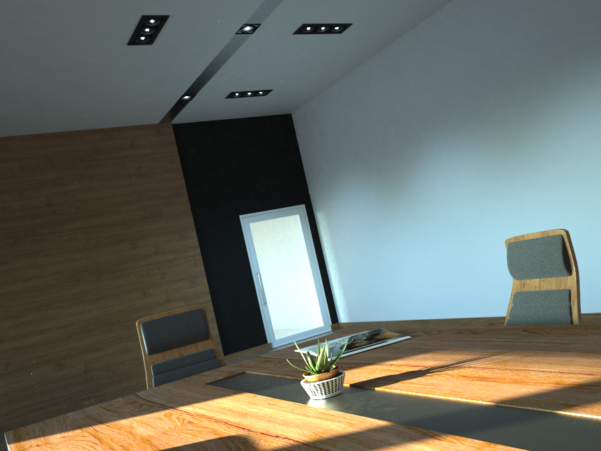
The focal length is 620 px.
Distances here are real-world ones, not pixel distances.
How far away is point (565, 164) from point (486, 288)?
1.84 meters

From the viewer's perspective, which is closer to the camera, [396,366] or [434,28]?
[396,366]

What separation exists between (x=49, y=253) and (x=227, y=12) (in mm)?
4262

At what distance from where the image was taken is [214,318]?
922cm

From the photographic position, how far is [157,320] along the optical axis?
3.41 m

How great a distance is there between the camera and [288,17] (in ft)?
21.2

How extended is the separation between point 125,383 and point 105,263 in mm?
1692

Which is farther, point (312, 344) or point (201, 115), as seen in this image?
point (201, 115)

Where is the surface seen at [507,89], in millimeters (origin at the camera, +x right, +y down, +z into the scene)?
(2176, -1428, 6532)

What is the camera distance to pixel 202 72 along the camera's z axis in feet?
24.7

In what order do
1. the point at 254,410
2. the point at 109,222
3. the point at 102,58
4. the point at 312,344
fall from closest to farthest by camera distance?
the point at 254,410
the point at 312,344
the point at 102,58
the point at 109,222

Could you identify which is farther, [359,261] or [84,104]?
[359,261]

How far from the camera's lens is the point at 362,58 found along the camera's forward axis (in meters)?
8.41

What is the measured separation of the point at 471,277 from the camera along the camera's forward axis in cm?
742

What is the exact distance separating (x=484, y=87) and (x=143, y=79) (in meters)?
3.89

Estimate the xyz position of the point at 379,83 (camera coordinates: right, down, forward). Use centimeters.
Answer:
(106, -190, 835)

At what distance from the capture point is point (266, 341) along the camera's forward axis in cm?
966

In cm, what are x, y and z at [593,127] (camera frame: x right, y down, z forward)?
(272, -91, 573)

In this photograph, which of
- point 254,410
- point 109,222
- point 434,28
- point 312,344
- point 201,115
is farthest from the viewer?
point 201,115

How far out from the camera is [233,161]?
9891 millimetres

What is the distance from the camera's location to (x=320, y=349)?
79.7 inches

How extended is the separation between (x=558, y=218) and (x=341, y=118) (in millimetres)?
3958

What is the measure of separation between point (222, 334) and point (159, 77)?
3950 mm
